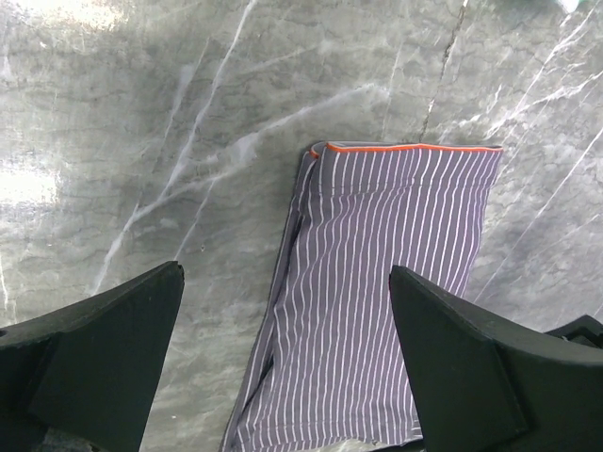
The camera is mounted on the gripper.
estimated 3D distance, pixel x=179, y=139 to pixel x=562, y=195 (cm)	32.7
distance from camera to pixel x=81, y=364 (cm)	8.1
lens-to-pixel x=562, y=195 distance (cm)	32.5
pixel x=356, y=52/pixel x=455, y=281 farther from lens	pixel x=455, y=281
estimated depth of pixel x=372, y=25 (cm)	19.6
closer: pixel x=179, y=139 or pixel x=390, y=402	pixel x=179, y=139
